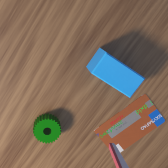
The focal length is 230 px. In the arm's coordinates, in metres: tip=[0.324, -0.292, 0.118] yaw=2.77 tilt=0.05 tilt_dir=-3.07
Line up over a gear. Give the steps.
Gear: pixel (48, 132)
Spot straight below the gripper: (39, 88)
Error right in the image: about 0.011 m
Error up in the image: about -0.060 m
Image right, in the arm's axes = (cos(yaw), sin(yaw)) = (cos(2.77), sin(2.77)) = (-0.932, 0.363)
Image up, in the arm's axes = (-sin(yaw), cos(yaw)) = (-0.363, -0.932)
Move = error right * image right + error up * image up = 0.011 * (-0.932, 0.363) + (-0.060) * (-0.363, -0.932) = (0.012, 0.060) m
Target = tip + move = (0.324, -0.292) + (0.012, 0.060) = (0.336, -0.232) m
Distance to move = sqrt(0.012^2 + 0.060^2) = 0.061 m
Already lined up (within 0.02 m)? 0.061 >= 0.02, so no
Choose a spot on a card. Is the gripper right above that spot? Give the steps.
Card: pixel (130, 123)
Spot straight below the gripper: (39, 88)
Error right in the image: about 0.125 m
Error up in the image: about -0.056 m
Image right, in the arm's axes = (cos(yaw), sin(yaw)) = (cos(2.77), sin(2.77)) = (-0.932, 0.363)
Image up, in the arm's axes = (-sin(yaw), cos(yaw)) = (-0.363, -0.932)
Move = error right * image right + error up * image up = 0.125 * (-0.932, 0.363) + (-0.056) * (-0.363, -0.932) = (-0.096, 0.098) m
Target = tip + move = (0.324, -0.292) + (-0.096, 0.098) = (0.228, -0.194) m
Distance to move = sqrt((-0.096)^2 + 0.098^2) = 0.137 m
Lined up (within 0.02 m)? 0.137 >= 0.02, so no
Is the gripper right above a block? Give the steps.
Block: pixel (114, 72)
Spot straight below the gripper: (39, 88)
Error right in the image: about 0.086 m
Error up in the image: about 0.027 m
Image right, in the arm's axes = (cos(yaw), sin(yaw)) = (cos(2.77), sin(2.77)) = (-0.932, 0.363)
Image up, in the arm's axes = (-sin(yaw), cos(yaw)) = (-0.363, -0.932)
Move = error right * image right + error up * image up = 0.086 * (-0.932, 0.363) + 0.027 * (-0.363, -0.932) = (-0.090, 0.006) m
Target = tip + move = (0.324, -0.292) + (-0.090, 0.006) = (0.234, -0.286) m
Distance to move = sqrt((-0.090)^2 + 0.006^2) = 0.090 m
Lined up (within 0.02 m)? 0.090 >= 0.02, so no
